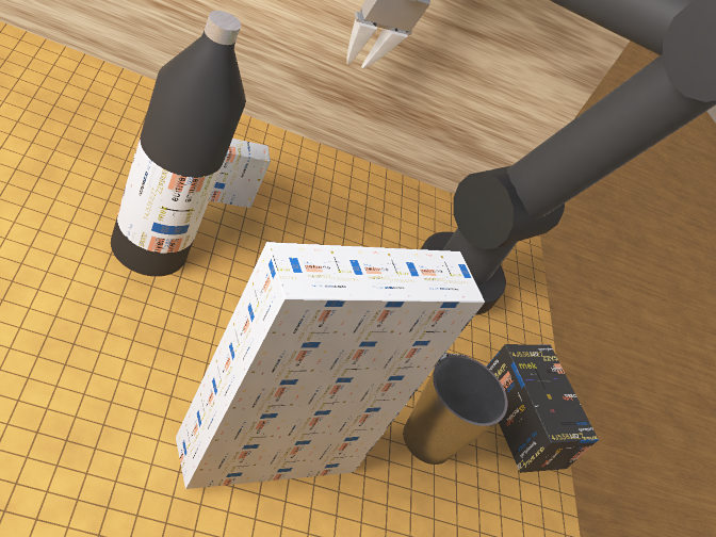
The distance between the camera and the cup at [466, 396] comes out to 93.5cm.
The distance between the camera and the box at [321, 359] comes out to 68.5cm.
The distance between the camera and the bottle at [180, 151] comes out to 82.4cm.
